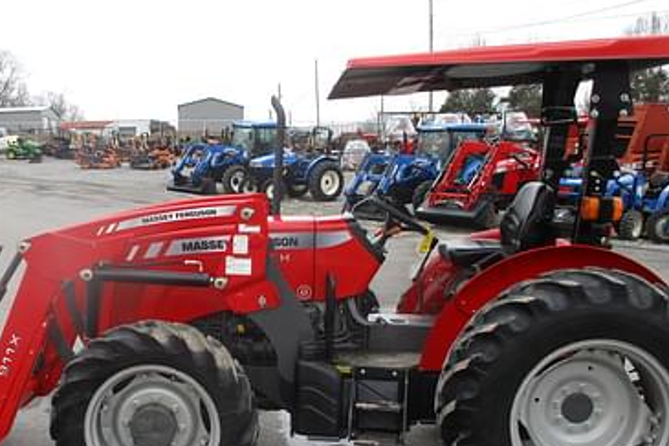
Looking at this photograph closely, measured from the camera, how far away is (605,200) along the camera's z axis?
4.29 meters

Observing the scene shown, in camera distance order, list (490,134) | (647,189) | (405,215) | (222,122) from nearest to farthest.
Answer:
(405,215), (647,189), (490,134), (222,122)

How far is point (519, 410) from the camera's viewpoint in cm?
390

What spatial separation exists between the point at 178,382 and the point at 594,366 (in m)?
1.87

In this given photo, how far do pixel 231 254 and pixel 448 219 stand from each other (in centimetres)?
147

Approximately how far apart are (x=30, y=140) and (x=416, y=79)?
4148cm

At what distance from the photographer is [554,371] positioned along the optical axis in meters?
3.99

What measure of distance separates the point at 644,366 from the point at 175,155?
38.2 meters

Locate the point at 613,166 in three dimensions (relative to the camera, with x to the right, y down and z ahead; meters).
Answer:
(1.28, -0.26, 4.28)

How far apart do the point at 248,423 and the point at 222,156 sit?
77.5 ft

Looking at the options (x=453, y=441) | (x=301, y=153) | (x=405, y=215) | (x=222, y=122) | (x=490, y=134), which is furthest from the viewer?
(x=222, y=122)

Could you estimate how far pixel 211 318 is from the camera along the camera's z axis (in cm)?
445

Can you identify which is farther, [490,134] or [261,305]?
[490,134]

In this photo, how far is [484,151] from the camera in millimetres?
18282

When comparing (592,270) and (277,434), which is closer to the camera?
(592,270)

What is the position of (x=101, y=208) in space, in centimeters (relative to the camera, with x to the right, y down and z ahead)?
(-597, -40, 2216)

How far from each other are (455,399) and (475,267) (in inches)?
44.7

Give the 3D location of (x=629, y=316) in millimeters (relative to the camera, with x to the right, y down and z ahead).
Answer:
(1231, 397, 3823)

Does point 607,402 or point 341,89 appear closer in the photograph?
point 607,402

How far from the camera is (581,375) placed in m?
4.05

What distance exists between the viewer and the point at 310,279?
14.7 feet

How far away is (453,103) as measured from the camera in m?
42.4

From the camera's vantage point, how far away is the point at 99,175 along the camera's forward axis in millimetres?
35010
